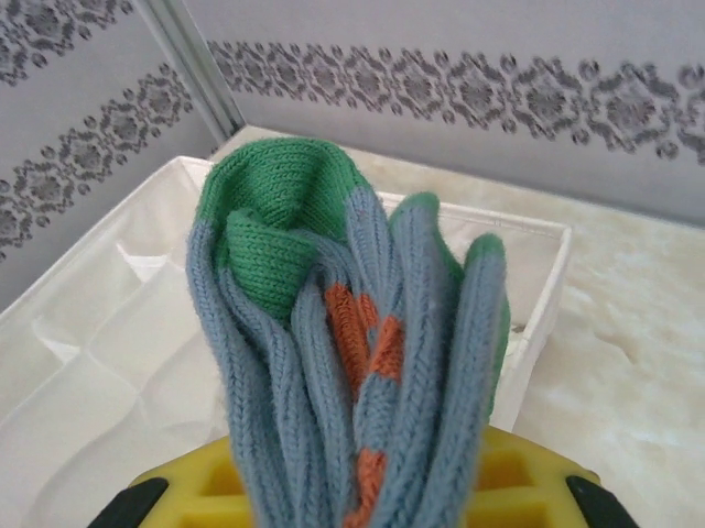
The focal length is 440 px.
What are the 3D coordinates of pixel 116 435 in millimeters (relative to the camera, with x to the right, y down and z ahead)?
(-184, 130, 334)

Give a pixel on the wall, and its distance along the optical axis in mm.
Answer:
(496, 33), 326 mm

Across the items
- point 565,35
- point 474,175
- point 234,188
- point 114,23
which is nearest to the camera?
point 234,188

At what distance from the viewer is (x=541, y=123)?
1.171 ft

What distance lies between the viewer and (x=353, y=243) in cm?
8.2

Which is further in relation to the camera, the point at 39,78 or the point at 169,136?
the point at 169,136

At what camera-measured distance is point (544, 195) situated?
374mm

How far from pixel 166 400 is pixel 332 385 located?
0.32m

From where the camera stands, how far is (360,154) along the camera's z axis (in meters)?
0.48

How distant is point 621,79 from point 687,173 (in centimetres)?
8.6

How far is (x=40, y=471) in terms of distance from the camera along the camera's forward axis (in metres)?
0.33

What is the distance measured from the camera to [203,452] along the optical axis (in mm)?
71

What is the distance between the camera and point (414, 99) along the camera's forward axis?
16.56 inches

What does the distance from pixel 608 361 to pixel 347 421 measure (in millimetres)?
266

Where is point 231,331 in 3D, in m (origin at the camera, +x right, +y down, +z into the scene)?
(-0.020, 0.011, 0.073)

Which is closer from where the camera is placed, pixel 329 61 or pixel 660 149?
pixel 660 149

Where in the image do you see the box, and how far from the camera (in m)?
[99, 319], 0.391 m

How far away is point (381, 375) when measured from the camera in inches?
2.54

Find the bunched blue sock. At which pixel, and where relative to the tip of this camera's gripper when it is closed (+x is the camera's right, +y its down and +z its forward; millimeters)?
(331, 363), offset (-4, -20, -21)

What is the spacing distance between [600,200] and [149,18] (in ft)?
1.81
